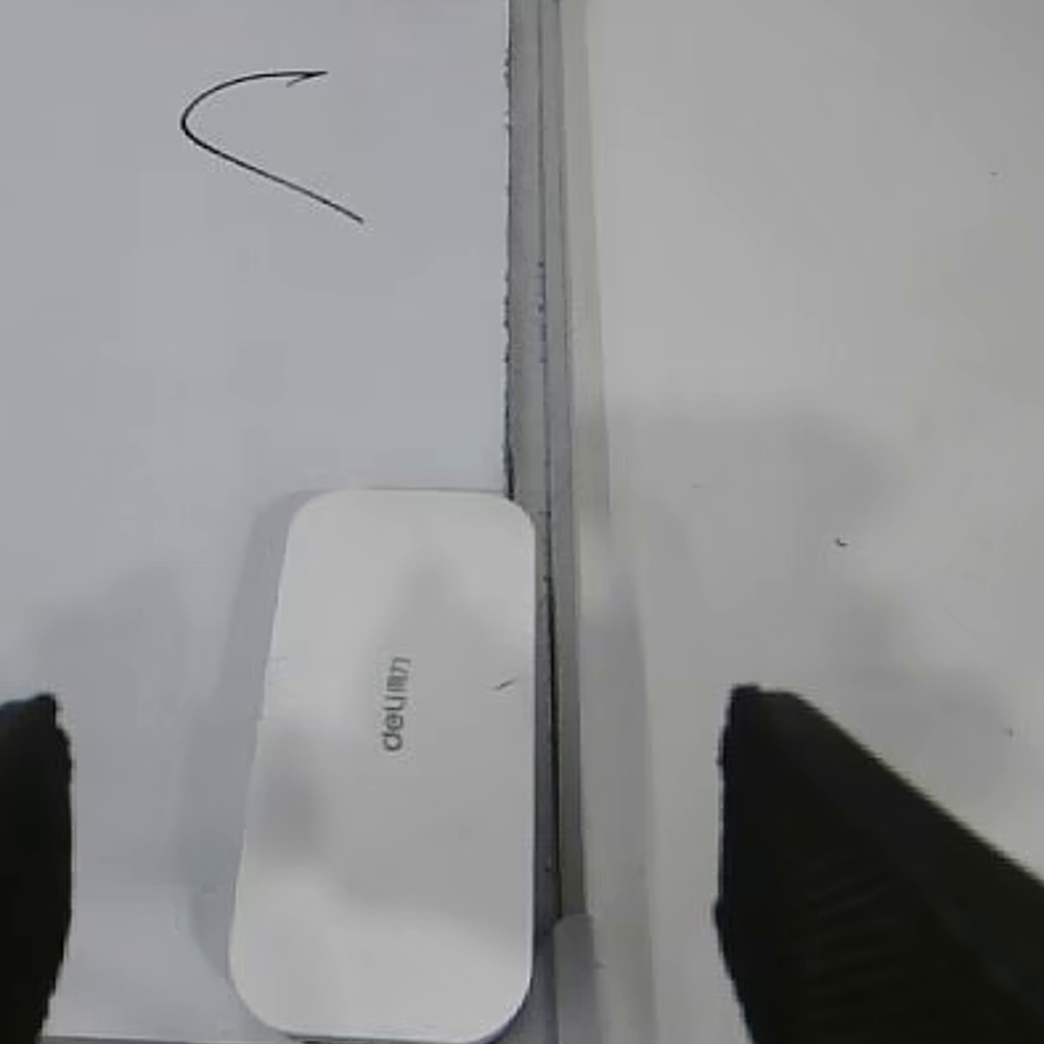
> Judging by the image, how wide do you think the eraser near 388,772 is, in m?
Around 0.061 m
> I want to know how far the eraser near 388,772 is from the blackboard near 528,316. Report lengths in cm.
Around 17.3 cm
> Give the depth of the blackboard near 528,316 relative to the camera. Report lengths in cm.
Around 40.0 cm
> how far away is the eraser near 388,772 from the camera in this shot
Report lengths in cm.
Around 27.9 cm
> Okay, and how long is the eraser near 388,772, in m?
Around 0.130 m
